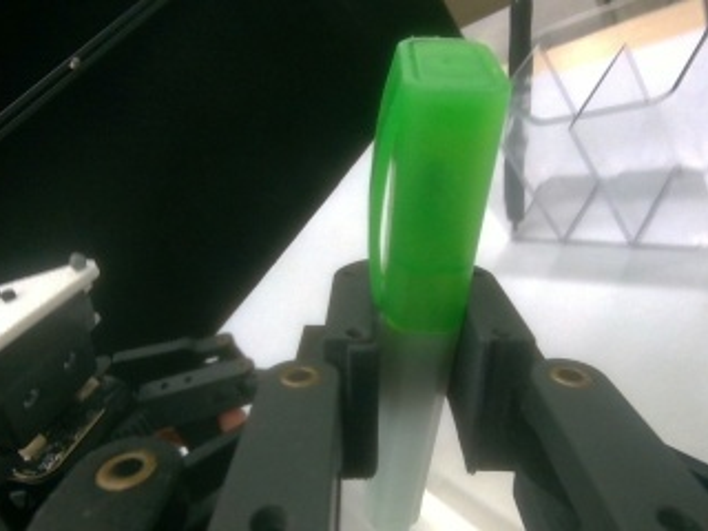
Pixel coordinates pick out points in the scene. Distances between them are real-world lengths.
The direct distance between pixel (625, 45) and pixel (89, 109) works out to 113.0 centimeters.
Pixel (625, 45) appears at a camera distance of 22.2 centimeters.
Relative to the camera, pixel (63, 328) sits at a depth of 18.9 centimeters.
Looking through the camera, pixel (501, 251) is about 31.5 centimeters away.
Of pixel (262, 125) and pixel (310, 344), the lower depth value goes to pixel (310, 344).
